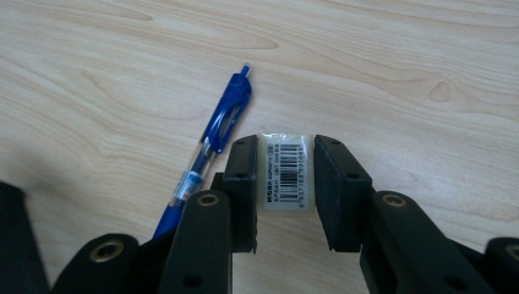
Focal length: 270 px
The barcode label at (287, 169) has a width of 0.016 meters.
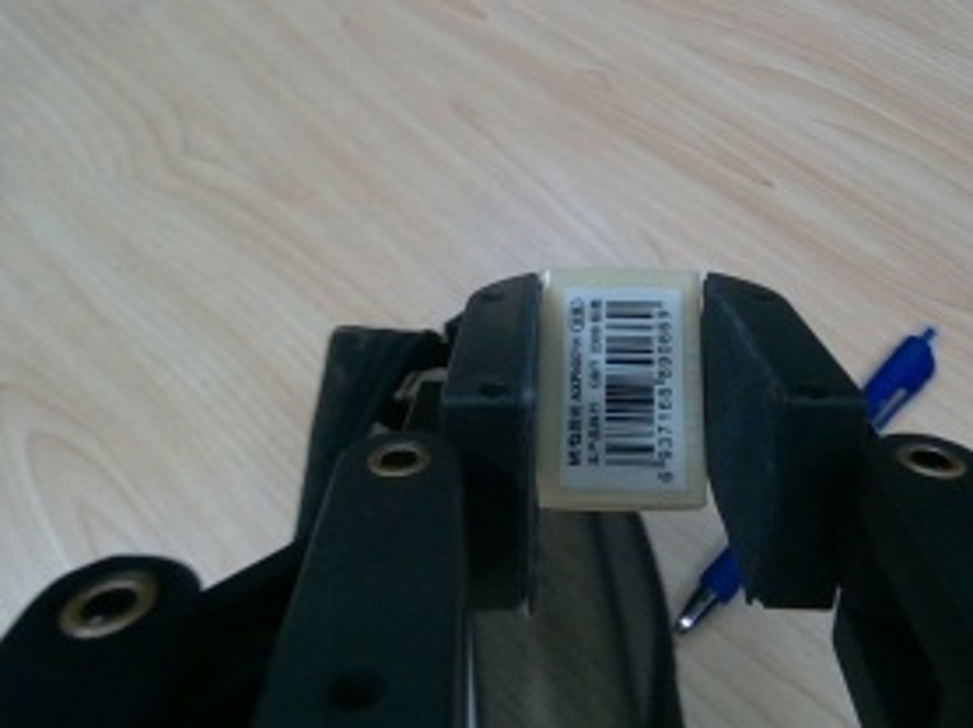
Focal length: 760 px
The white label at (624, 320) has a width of 0.016 meters.
